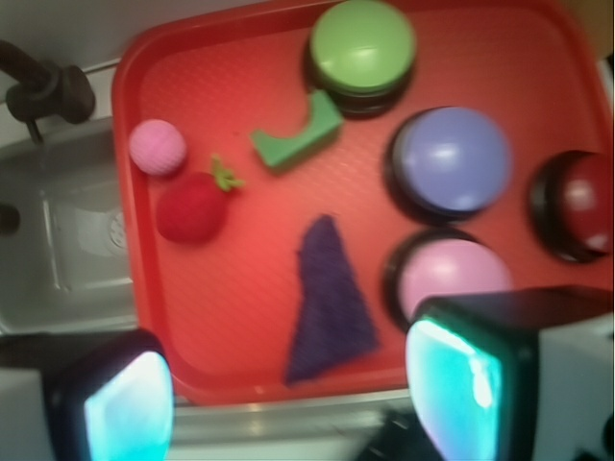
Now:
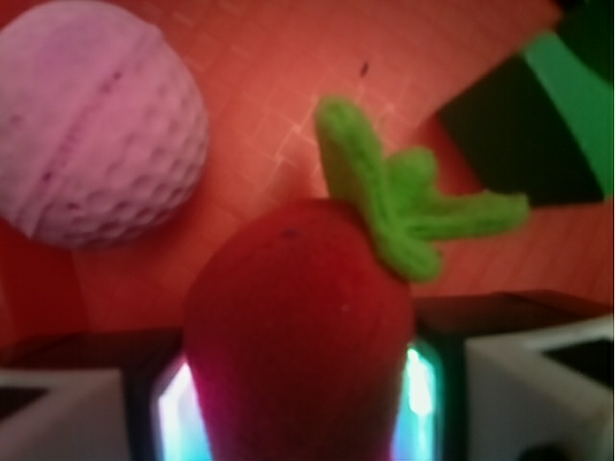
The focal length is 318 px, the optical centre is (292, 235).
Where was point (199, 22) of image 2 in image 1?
[192, 118]
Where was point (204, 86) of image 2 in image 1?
[191, 137]
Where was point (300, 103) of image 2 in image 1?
[218, 143]
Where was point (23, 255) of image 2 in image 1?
[138, 178]
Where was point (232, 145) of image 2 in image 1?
[197, 154]
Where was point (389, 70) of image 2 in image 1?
[246, 134]
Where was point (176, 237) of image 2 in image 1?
[179, 180]
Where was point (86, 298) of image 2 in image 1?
[151, 196]
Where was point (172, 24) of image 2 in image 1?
[184, 118]
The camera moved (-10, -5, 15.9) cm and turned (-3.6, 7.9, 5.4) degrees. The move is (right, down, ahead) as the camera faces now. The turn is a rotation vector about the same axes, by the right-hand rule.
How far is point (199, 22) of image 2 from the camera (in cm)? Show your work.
In image 1: (192, 118)
Lens distortion: too large to triangulate
Depth by eye: about 7.2 cm
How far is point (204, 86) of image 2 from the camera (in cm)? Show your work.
In image 1: (191, 137)
Lens distortion: small
Corrected for the turn = (191, 137) rotated by (3.6, -7.9, -5.4) degrees = (127, 121)
Disparity in x = 127 - 204 = -77 px
Pixels from centre = 127 - 292 = -165 px
Depth = (focal length * move right - pixels from centre * move ahead) / disparity = (318 * (-10) - (-165) * 15.9) / (-77) = (-3180 - (-2623.5)) / (-77) = -556.5 / (-77) = 7.2 cm
